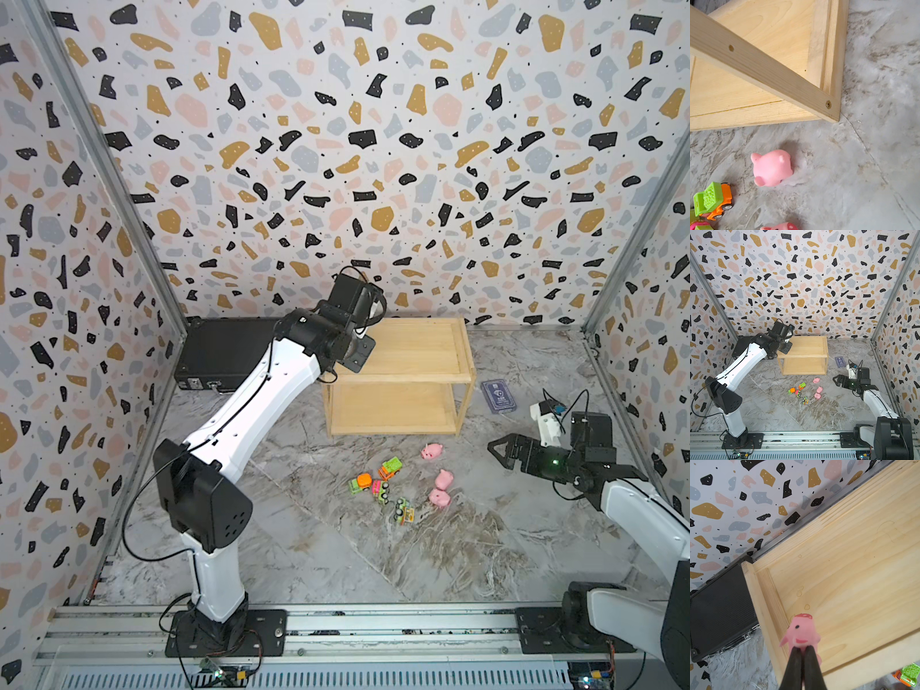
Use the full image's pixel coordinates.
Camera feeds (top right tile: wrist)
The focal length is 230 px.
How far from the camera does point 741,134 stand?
1.046 ft

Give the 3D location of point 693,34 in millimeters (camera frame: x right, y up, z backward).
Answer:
(-55, 37, -129)

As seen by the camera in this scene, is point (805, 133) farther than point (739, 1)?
No

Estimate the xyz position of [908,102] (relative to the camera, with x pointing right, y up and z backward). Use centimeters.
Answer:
(8.2, 0.9, -17.9)

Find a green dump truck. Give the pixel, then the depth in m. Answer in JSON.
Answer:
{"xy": [712, 201], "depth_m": 0.275}

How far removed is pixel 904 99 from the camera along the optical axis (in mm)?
182

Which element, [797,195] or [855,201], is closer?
[855,201]

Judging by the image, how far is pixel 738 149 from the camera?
314 millimetres

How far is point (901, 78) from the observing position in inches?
7.41

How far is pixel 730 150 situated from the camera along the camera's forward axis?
32.7 centimetres

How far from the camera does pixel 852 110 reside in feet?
0.695

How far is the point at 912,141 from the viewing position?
0.168 meters

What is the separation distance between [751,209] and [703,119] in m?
0.146

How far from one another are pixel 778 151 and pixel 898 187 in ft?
0.389

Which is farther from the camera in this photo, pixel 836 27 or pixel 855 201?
pixel 836 27

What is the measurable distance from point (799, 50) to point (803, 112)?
6.7 centimetres

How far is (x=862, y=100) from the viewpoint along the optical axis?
20.7 centimetres

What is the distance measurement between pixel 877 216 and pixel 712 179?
0.250 meters
